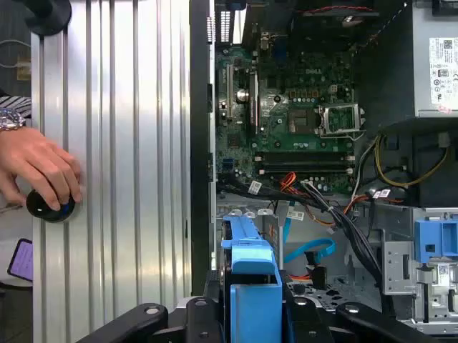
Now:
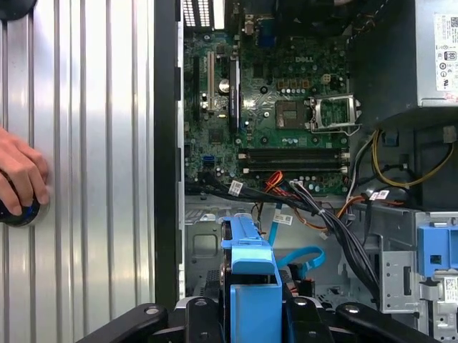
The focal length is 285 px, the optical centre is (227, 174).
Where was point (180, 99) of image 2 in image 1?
[212, 111]
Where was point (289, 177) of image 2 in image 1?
[300, 178]
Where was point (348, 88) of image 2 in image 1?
[353, 97]
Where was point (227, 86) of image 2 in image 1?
[244, 95]
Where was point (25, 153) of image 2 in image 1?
[60, 156]
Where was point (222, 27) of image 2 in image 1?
[240, 42]
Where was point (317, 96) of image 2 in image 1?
[325, 105]
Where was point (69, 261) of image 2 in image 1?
[100, 255]
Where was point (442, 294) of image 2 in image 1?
[436, 278]
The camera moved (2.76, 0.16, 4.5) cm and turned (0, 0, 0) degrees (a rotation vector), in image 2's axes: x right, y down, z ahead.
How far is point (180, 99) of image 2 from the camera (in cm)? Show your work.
In image 1: (212, 111)
Lens distortion: small
Corrected for the turn = (212, 111) rotated by (0, 0, 0) degrees = (212, 111)
Disparity in x = 212 - 180 = 32 px
Pixels from centre = 212 - 227 = -15 px
Depth = (focal length × move right - pixels from centre × move ahead) / disparity = (285 × 2.76 - (-15) × 4.5) / 32 = (786.6 - (-67.5)) / 32 = 854.1 / 32 = 26.7 cm
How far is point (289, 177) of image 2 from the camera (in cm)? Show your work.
In image 1: (300, 178)
Lens distortion: small
Corrected for the turn = (300, 178) rotated by (0, 0, 0) degrees = (300, 178)
Disparity in x = 300 - 289 = 11 px
Pixels from centre = 300 - 227 = 73 px
Depth = (focal length × move right - pixels from centre × move ahead) / disparity = (285 × 2.76 - 73 × 4.5) / 11 = (786.6 - 328.5) / 11 = 458.1 / 11 = 41.6 cm
